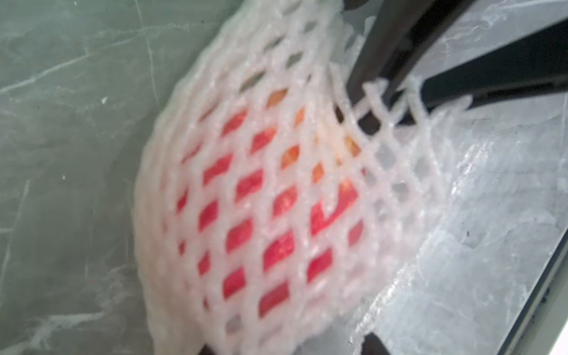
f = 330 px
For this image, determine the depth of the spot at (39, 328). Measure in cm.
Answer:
roughly 14.2 cm
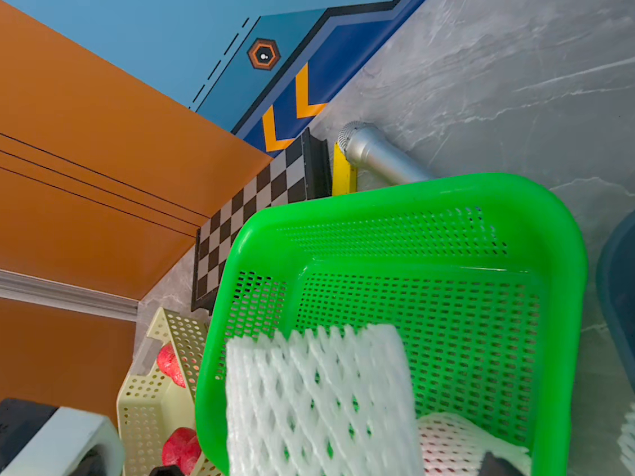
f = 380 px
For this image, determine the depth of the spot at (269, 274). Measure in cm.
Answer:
roughly 49.8 cm
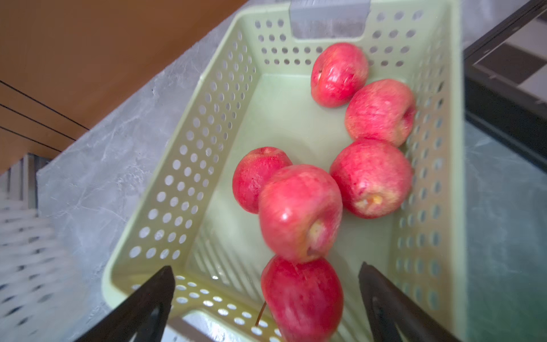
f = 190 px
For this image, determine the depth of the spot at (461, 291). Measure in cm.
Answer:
roughly 8.8 cm
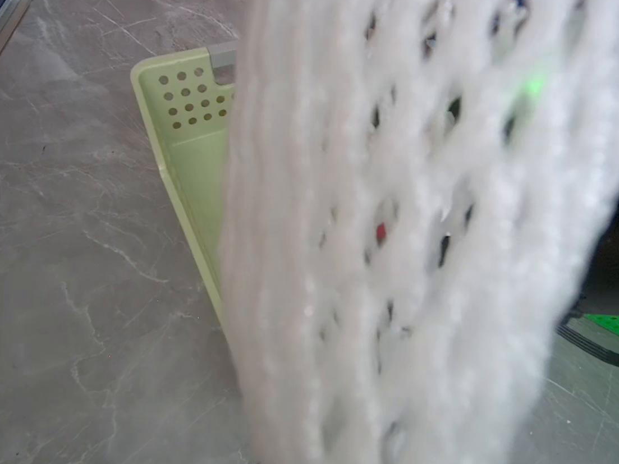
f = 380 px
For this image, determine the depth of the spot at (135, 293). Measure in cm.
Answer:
roughly 30.9 cm
